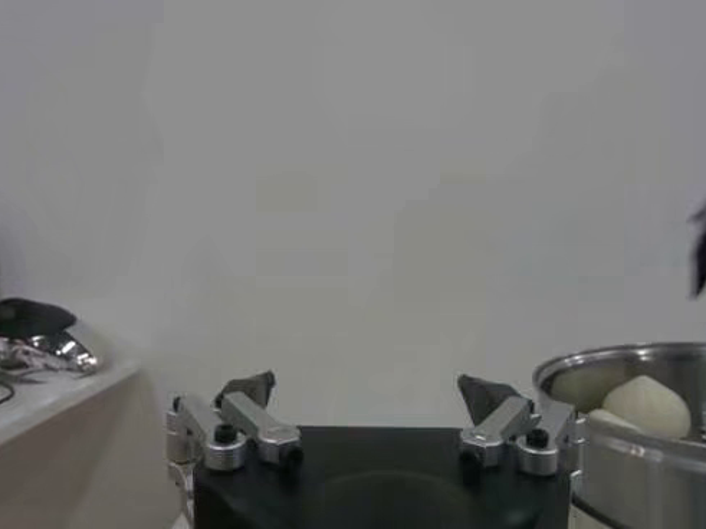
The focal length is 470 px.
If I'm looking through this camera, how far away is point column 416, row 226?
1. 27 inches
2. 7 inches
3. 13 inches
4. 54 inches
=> 1
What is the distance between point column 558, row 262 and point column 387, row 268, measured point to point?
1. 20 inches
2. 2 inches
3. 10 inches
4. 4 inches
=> 3
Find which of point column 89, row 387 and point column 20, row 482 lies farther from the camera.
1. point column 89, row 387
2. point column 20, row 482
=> 2
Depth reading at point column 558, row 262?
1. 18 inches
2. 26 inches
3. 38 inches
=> 2
